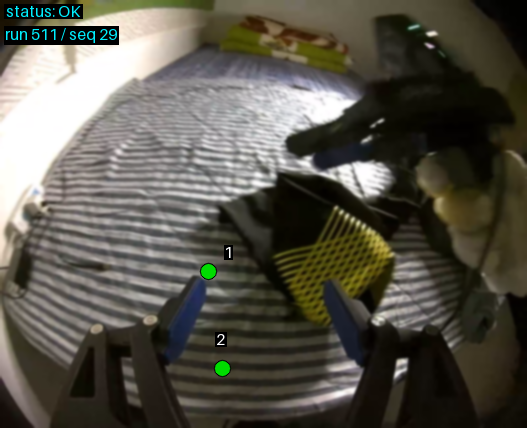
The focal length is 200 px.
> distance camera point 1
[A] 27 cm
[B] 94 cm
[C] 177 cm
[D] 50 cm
A
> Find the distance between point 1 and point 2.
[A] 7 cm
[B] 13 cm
B
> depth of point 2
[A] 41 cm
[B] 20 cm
B
